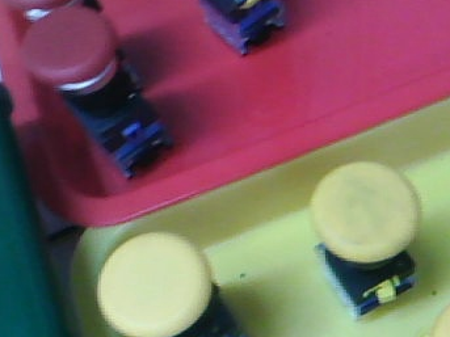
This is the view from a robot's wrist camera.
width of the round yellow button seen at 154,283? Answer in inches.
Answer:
1.5
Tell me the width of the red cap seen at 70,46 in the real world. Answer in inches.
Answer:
1.5
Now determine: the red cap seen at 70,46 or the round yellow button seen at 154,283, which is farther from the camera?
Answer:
red cap
